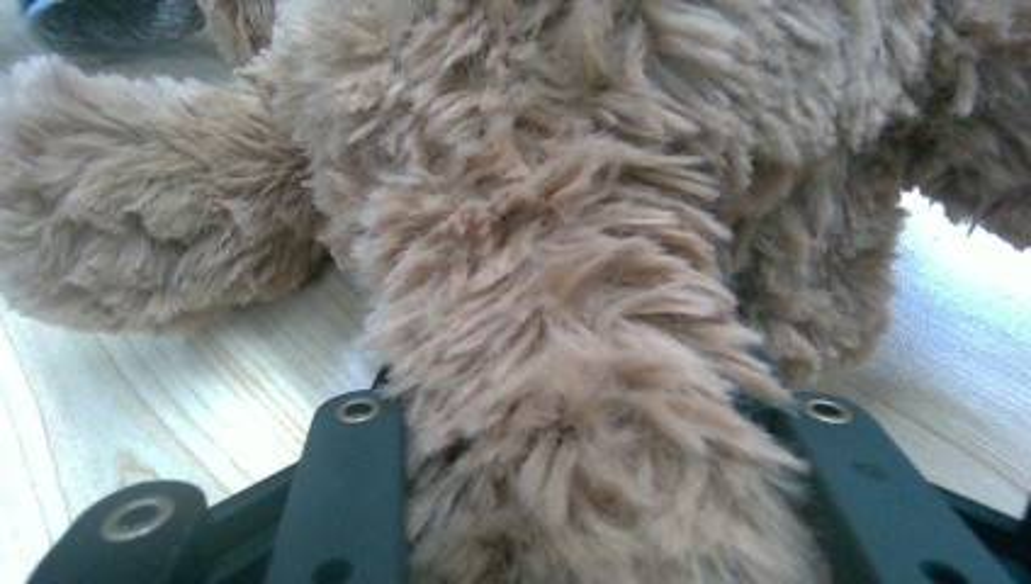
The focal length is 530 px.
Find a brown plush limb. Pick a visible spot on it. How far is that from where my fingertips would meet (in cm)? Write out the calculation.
Where the fingertips would meet: pixel (556, 322), depth ≈ 11.2 cm
Brown plush limb: pixel (159, 217), depth ≈ 11.7 cm
Ahead = object depth - fingertip depth = 11.7 - 11.2 = 0.5 cm
Right of the fingertips ≈ -8.8 cm
Down from the fingertips ≈ -2.3 cm
Straight-line distance = sqrt(ahead^2 + right^2 + down^2) = sqrt(0.5^2 + (-8.8)^2 + (-2.3)^2) = 9.1 cm
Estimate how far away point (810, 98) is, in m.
0.078
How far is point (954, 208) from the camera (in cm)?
9.7
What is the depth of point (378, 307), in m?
0.079
